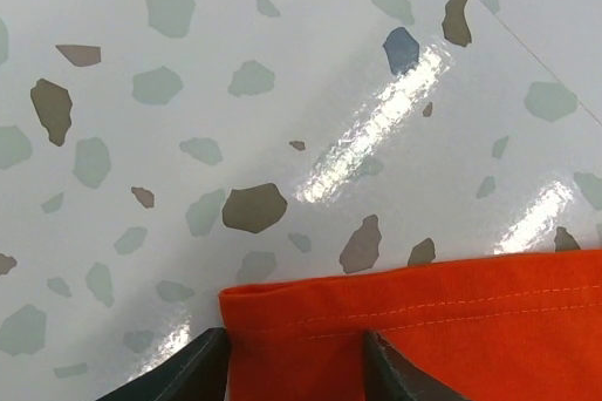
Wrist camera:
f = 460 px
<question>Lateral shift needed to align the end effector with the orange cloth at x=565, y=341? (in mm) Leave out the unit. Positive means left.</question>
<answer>-90</answer>
